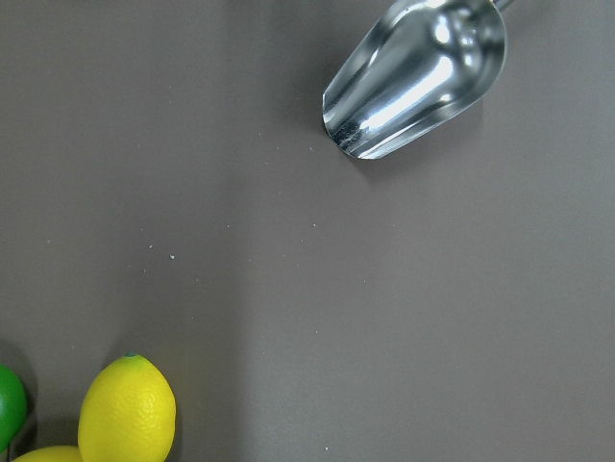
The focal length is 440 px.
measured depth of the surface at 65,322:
14.2 inches
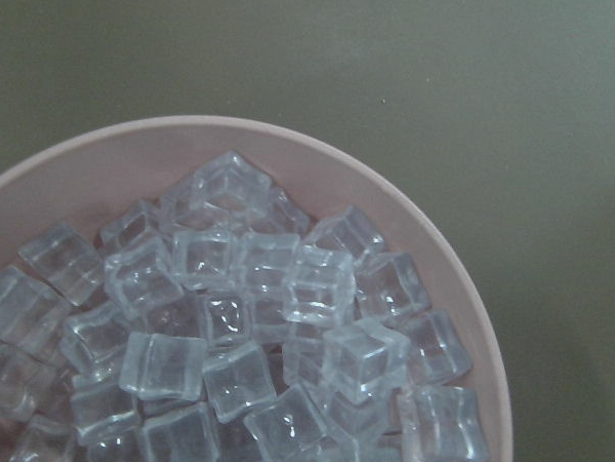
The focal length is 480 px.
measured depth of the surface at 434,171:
11.0 inches
